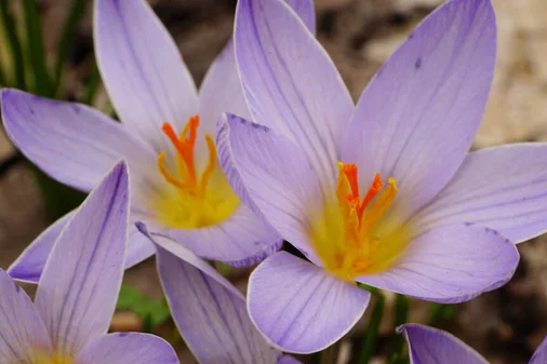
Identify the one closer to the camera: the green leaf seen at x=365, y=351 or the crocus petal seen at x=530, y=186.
the crocus petal
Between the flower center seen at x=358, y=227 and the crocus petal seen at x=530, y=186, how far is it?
0.8 inches
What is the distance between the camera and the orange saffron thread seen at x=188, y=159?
5.9 inches
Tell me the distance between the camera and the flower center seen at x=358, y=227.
5.5 inches
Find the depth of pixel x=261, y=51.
5.3 inches
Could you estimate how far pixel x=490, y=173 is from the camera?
5.4 inches
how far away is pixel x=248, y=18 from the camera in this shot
5.3 inches
